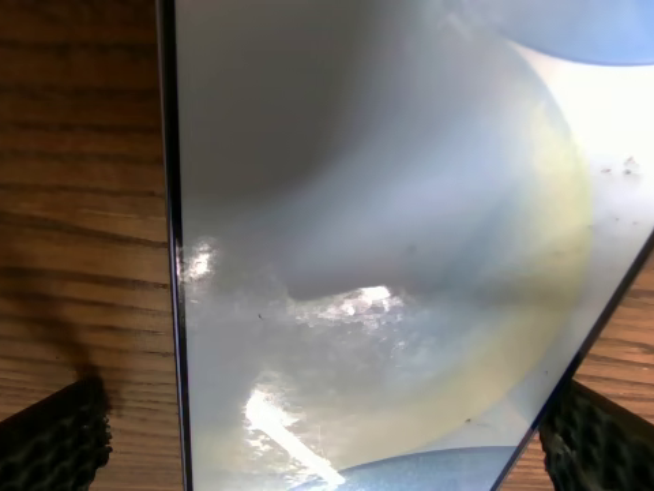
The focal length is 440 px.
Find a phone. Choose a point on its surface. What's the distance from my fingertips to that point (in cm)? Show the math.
Where the fingertips would meet: at (303, 403), depth: about 9.5 cm
Phone: at (438, 156), depth: about 6.9 cm
Ahead = object depth - fingertip depth = 6.9 - 9.5 = -2.6 cm
Right of the fingertips: about 2.1 cm
Down from the fingertips: about -4.8 cm
Straight-line distance = sqrt(ahead^2 + right^2 + down^2) = sqrt((-2.6)^2 + 2.1^2 + (-4.8)^2) = 5.8 cm
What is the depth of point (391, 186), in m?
0.071
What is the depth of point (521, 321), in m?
0.087
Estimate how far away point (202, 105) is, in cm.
6.4
